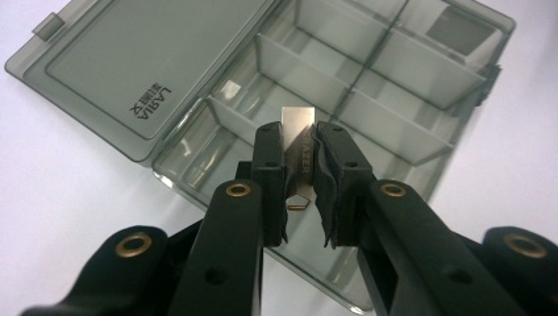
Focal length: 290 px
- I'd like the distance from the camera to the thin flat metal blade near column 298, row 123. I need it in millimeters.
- 94 mm.
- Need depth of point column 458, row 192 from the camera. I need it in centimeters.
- 18.7 cm.
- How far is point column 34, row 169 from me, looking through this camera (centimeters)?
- 18.5 cm.
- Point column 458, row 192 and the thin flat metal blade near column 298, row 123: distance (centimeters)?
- 15.0 cm.
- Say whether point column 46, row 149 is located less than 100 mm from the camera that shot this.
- No.
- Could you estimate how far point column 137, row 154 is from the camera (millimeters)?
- 164 mm.
